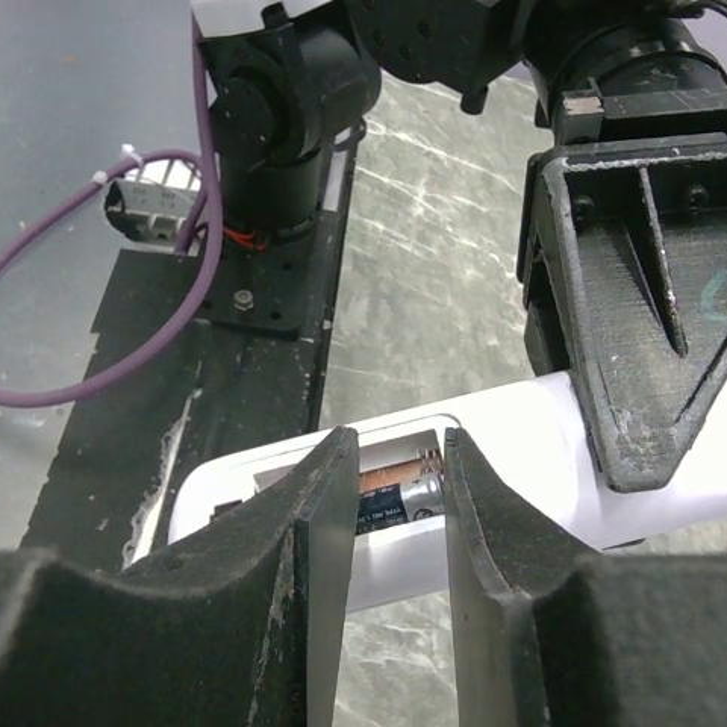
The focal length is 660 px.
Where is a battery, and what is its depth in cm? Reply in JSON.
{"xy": [399, 500], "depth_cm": 15.1}
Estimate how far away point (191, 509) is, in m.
0.156
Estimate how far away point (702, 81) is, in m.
0.199
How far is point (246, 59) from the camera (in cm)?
31.9
